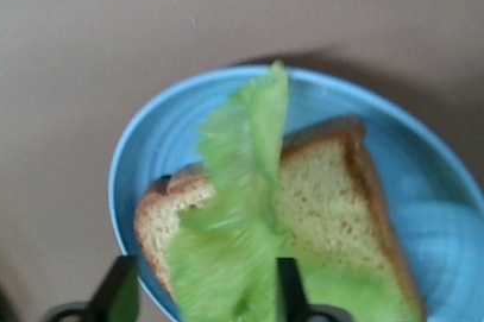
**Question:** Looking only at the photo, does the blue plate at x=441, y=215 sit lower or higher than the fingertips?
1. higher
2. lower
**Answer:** 1. higher

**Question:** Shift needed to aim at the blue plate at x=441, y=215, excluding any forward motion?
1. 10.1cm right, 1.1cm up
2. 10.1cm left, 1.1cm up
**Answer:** 1. 10.1cm right, 1.1cm up

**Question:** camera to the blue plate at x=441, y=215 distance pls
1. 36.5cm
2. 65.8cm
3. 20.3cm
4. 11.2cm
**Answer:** 3. 20.3cm

